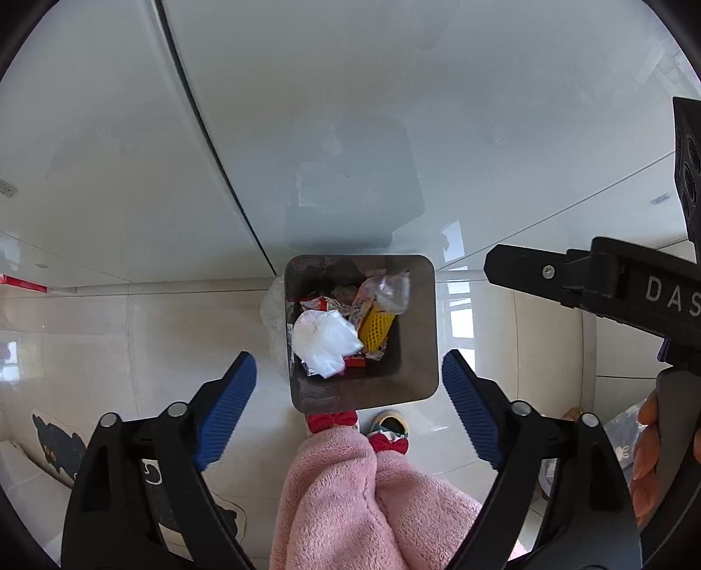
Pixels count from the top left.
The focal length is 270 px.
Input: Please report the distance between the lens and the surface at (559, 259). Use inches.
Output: about 3.2 in
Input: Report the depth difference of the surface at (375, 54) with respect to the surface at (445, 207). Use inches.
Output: about -7.1 in
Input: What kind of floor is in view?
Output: Shiny, light-coloured tiles
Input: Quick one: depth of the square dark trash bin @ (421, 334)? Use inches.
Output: about 14.7 in
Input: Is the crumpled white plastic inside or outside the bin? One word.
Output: Inside
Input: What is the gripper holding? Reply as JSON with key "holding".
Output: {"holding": null}
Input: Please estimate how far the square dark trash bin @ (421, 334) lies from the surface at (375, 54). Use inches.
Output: about 13.7 in
